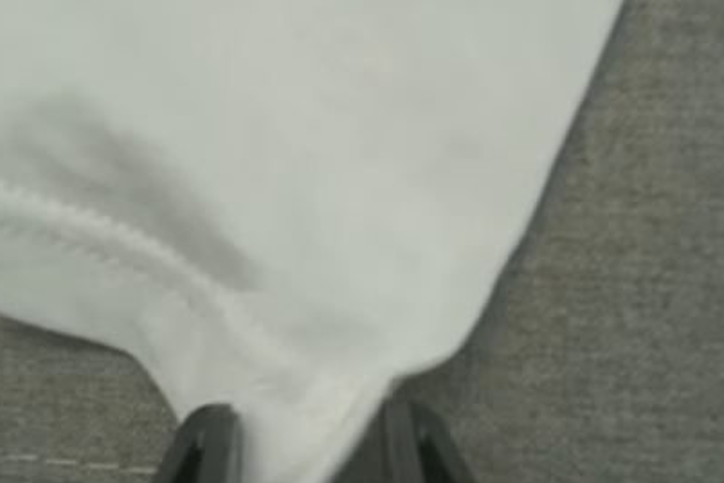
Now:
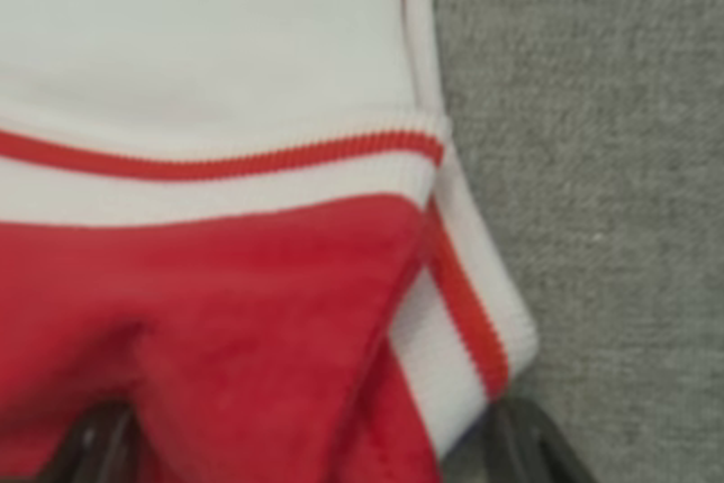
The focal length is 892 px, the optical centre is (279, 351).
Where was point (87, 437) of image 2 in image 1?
on the gripper
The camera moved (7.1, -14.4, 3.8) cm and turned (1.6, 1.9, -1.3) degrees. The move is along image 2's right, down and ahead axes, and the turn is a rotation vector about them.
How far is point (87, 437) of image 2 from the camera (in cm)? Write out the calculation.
Same point in image 1: it moves with the camera, so can't triangulate
Estimated depth ≈ 10.0 cm
